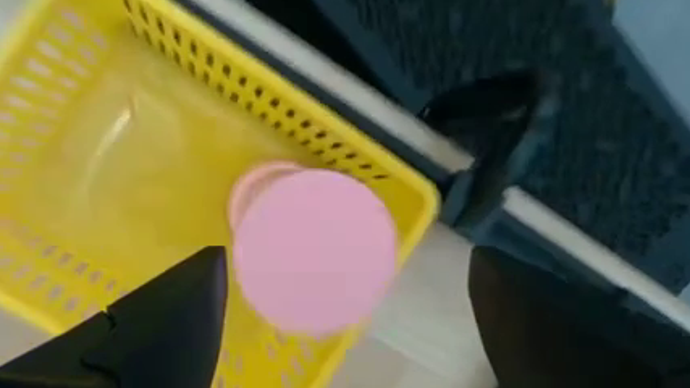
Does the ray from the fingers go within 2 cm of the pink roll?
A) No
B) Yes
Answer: B
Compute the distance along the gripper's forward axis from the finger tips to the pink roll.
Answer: 2.3 cm
